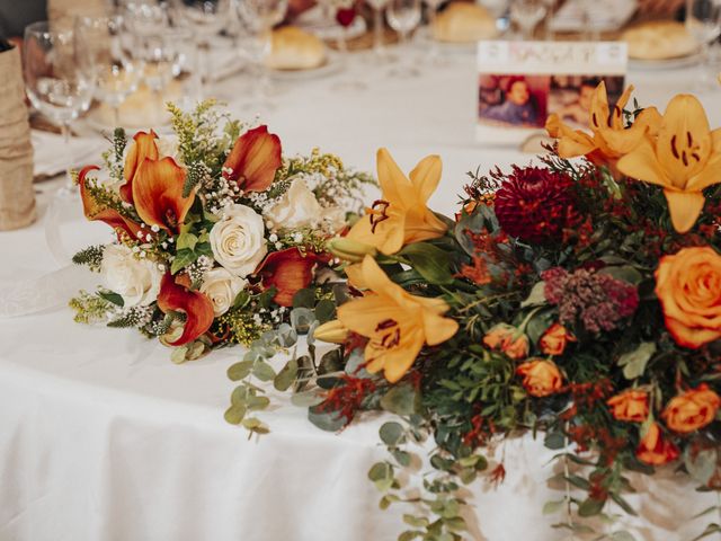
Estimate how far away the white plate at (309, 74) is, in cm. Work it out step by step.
Opposite edges: (272, 79), (345, 57)
Actual size ≈ 18.2 cm
Apparent size = √((345 − 272)² + (79 − 57)²) = 76 px
Focal length ≈ 950 px
Depth = focal length × actual size ÷ apparent size = 950 × 18.2 ÷ 76 = 227.5 cm
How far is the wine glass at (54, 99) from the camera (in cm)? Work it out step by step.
Opposite edges: (44, 22), (71, 178)
Actual size ≈ 26.4 cm
Apparent size = √((71 − 44)² + (178 − 22)²) = 158 px
Depth = focal length × actual size ÷ apparent size = 950 × 26.4 ÷ 158 = 158.7 cm
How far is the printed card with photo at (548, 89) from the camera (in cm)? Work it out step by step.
Opposite edges: (477, 88), (624, 88)
Actual size ≈ 26.8 cm
Apparent size = 624 − 477 = 147 px
Depth = focal length × actual size ÷ apparent size = 950 × 26.8 ÷ 147 = 173.2 cm
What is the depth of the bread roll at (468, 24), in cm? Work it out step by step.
Opposite edges: (431, 22), (496, 22)
Actual size ≈ 17.1 cm
Apparent size = 496 − 431 = 65 px
Depth = focal length × actual size ÷ apparent size = 950 × 17.1 ÷ 65 = 249.9 cm
